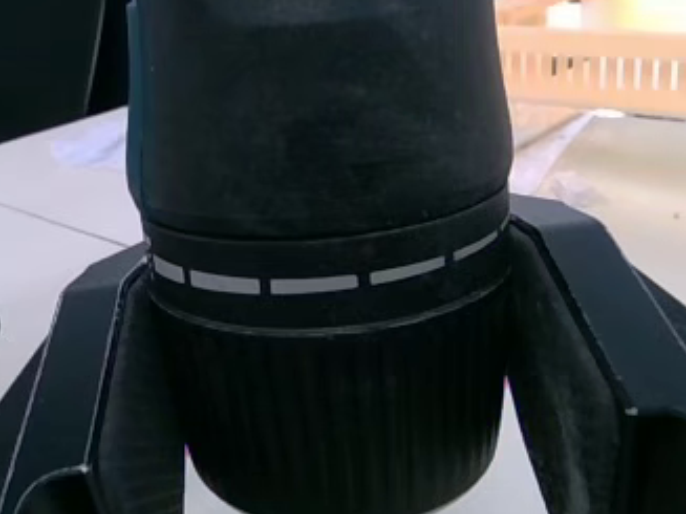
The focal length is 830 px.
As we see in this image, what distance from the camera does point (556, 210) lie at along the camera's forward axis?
3.49 inches

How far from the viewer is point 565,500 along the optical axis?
72 millimetres

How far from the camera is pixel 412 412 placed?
8.0cm

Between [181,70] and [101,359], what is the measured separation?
1.01 inches

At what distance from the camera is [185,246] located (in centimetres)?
7.4

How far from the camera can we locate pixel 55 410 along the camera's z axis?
64 millimetres

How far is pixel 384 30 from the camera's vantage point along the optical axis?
0.221 ft

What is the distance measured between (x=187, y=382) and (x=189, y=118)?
0.088 feet

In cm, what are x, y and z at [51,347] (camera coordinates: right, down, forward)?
(-2.6, 0.8, 7.1)

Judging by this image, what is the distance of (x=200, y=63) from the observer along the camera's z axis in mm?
68

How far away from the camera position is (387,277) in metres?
0.073

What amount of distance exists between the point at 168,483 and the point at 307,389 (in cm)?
1.6

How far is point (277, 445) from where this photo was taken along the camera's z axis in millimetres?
81

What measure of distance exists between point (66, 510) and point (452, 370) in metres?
0.038

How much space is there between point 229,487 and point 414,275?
32mm

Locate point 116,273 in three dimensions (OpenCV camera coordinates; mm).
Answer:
(-23, 2, 82)

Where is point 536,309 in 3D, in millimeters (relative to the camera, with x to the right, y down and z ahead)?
(17, 5, 77)
